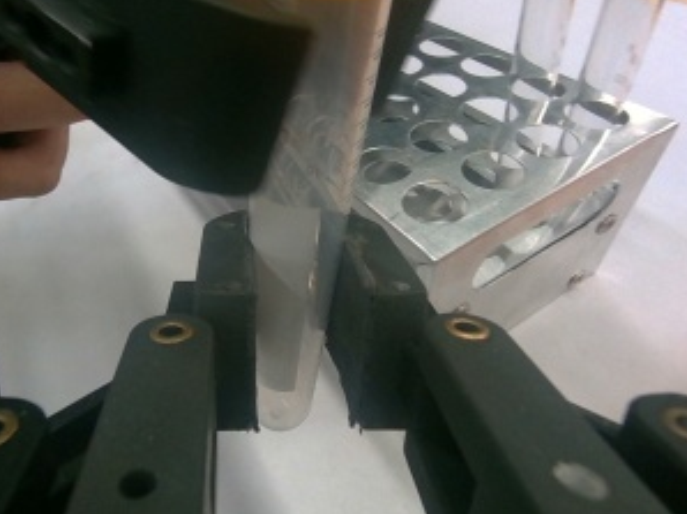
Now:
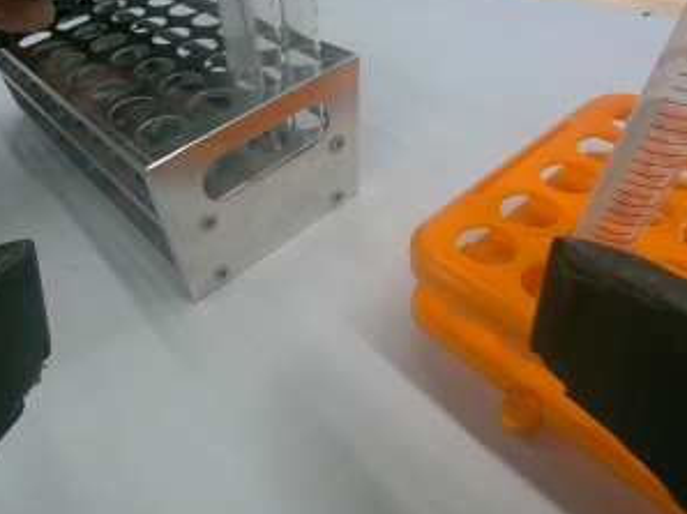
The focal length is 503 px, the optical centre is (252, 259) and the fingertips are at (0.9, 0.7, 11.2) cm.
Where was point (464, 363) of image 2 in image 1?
out of view
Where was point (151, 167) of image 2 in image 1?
[436, 259]
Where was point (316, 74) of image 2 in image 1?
[625, 149]
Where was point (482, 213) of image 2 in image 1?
out of view
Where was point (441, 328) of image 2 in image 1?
out of view
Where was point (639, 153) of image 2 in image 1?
out of view
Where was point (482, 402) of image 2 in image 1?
out of view
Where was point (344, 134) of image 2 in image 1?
[618, 214]
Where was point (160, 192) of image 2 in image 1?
[435, 283]
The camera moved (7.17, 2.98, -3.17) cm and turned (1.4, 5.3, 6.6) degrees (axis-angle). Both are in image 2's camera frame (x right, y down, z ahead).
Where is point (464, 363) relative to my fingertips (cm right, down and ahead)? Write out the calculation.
Match in image 1: out of view, so can't triangulate
Depth by eye ≈ 16.9 cm
Right of the camera = (x - centre x) × depth / focal length = (464 - 252) × 16.9 / 503 = 7.1 cm
Down from the camera = (y - centre y) × depth / focal length = (363 - 259) × 16.9 / 503 = 3.5 cm
Offset = (right, down, depth) - fingertips = (7.1, 3.5, 16.9) - (0.9, 0.7, 11.2) = (6.2, 2.8, 5.7) cm
Would the fingertips close on that exact spot? no
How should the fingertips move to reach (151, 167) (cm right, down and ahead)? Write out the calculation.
Match in image 1: (436, 259)
Lens distortion: small
Corrected for the turn = (436, 259) rotated by (-1.4, -5.3, -6.6) degrees = (384, 253)
Parallax in x = 384 - 151 = 233 px
Pixels from centre = 384 - 252 = 132 px
Depth = (focal length × move right - pixels from centre × move ahead) / parallax = (503 × 7.17 - 132 × (-3.17)) / 233 = (3606.51 - (-418.44)) / 233 = 4024.95 / 233 = 17.3 cm
Right of the camera = (x - centre x) × depth / focal length = (151 - 252) × 17.3 / 503 = -3.5 cm
Down from the camera = (y - centre y) × depth / focal length = (167 - 259) × 17.3 / 503 = -3.2 cm
Offset = (right, down, depth) - fingertips = (-3.5, -3.2, 17.3) - (0.9, 0.7, 11.2) = (-4.4, -3.9, 6.1) cm
Would the fingertips close on that exact spot? no
